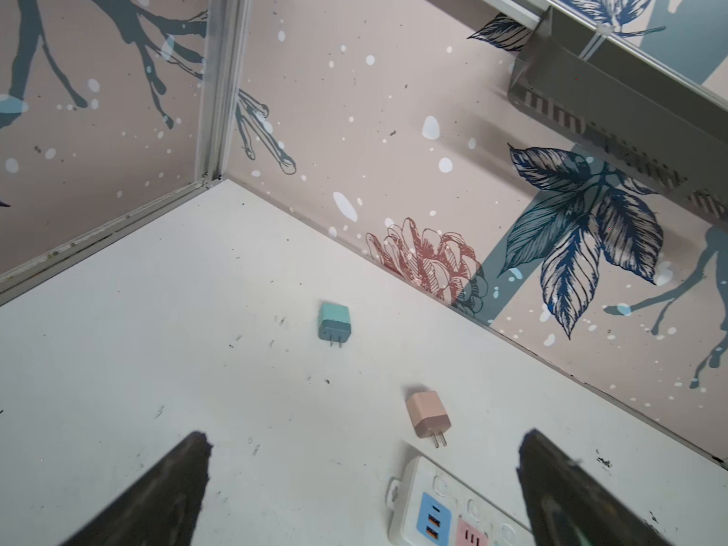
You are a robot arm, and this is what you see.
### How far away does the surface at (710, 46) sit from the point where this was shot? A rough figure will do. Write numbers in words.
Thirty-eight centimetres.

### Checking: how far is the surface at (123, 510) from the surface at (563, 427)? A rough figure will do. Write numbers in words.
Sixty-two centimetres.

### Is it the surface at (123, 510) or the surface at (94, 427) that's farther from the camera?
The surface at (94, 427).

